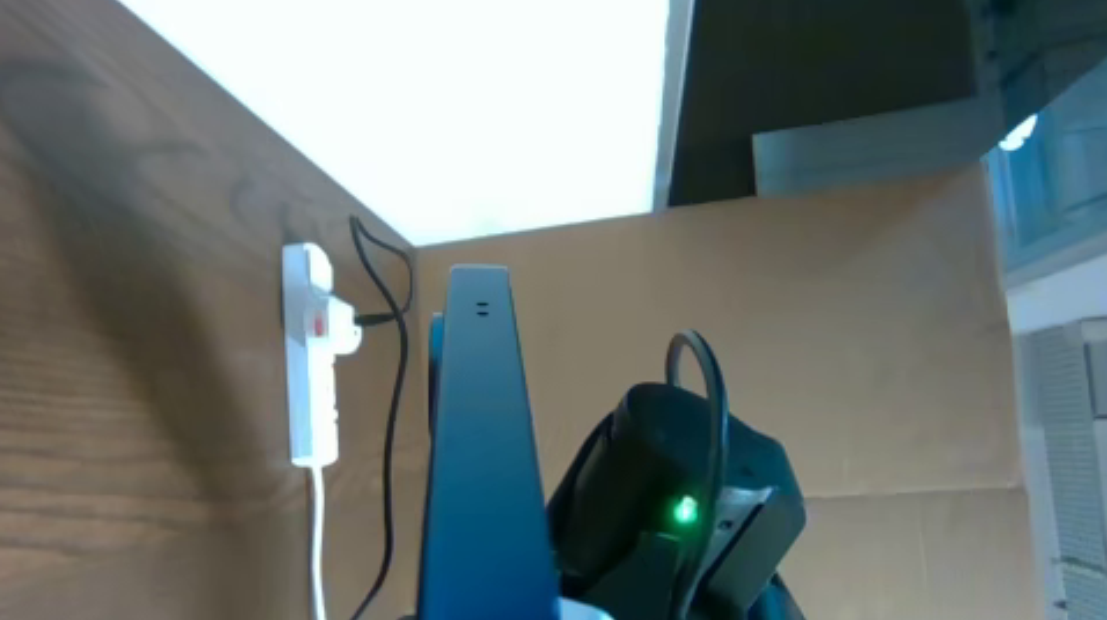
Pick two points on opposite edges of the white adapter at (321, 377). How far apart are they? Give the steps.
Real span ≈ 20.5 cm
Edge pixels: (321, 251), (321, 466)
Span in pixels = 466 - 251 = 215 px
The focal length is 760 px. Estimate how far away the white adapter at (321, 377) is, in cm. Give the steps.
Distance = focal length * real span / span in pixels = 760 * 20.5 / 215 = 72.5 cm
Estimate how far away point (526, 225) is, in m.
1.054
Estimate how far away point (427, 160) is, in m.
0.814
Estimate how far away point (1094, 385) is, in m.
2.516
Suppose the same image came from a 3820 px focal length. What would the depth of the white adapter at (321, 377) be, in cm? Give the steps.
Distance = focal length * real span / span in pixels = 3820 * 20.5 / 215 = 364.2 cm
